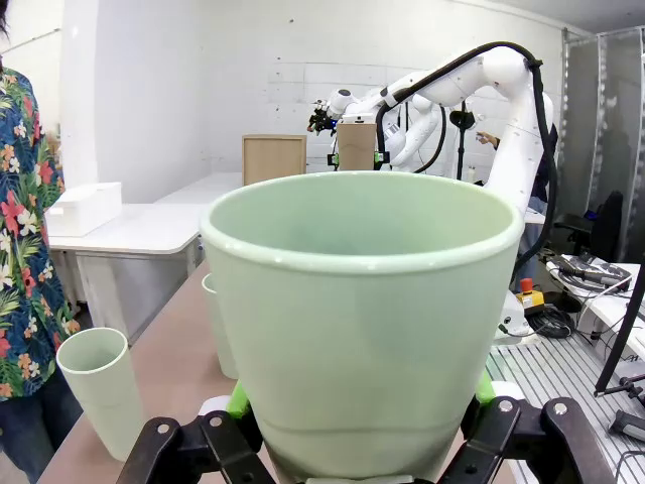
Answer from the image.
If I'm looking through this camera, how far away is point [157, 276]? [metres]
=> 2.39
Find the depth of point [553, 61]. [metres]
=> 3.26
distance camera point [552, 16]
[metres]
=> 2.92
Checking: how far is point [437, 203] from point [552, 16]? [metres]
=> 4.59
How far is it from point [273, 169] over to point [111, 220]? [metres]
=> 1.15
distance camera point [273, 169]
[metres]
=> 2.27
